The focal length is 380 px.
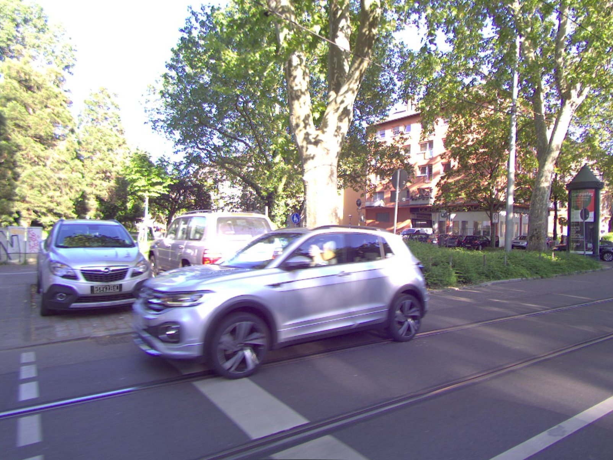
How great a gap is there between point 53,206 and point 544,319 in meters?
35.7

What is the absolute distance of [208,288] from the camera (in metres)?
4.08

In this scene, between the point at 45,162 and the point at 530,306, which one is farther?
the point at 45,162

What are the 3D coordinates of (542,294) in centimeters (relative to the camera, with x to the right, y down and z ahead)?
(605, 158, 972)

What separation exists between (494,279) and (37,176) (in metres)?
34.2

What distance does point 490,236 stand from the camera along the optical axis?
35204 mm

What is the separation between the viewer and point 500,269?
45.7 ft

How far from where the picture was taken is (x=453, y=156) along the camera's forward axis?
39.3 metres

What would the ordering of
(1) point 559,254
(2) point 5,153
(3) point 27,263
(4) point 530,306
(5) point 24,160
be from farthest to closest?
1. (5) point 24,160
2. (2) point 5,153
3. (1) point 559,254
4. (3) point 27,263
5. (4) point 530,306

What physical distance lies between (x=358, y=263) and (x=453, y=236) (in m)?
36.0

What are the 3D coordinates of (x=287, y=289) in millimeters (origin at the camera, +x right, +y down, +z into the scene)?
(-206, 633, 4163)

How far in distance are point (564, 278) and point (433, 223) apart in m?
33.8

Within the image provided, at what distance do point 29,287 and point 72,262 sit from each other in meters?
3.80

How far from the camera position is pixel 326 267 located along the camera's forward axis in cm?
455

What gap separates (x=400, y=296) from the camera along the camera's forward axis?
522cm

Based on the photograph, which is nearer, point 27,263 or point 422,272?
point 422,272

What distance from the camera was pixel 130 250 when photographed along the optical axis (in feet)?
23.0

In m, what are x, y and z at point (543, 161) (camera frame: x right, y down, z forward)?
(12.80, -3.53, 20.55)

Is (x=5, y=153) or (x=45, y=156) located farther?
(x=45, y=156)

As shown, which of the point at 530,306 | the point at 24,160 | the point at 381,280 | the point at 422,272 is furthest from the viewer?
the point at 24,160

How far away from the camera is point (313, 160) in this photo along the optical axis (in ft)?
35.5

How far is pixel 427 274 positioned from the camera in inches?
221

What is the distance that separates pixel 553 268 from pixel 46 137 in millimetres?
37307
